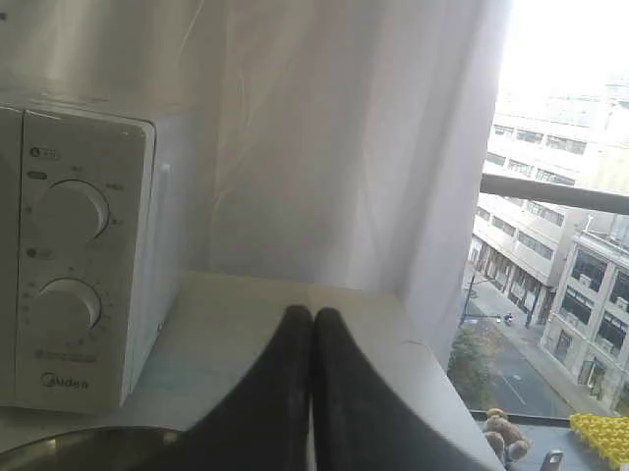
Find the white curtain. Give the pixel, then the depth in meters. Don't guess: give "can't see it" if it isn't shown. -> (324, 147), 0.812 m
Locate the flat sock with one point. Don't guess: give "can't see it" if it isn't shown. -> can't see it
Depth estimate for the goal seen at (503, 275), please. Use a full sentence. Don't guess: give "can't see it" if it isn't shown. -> can't see it
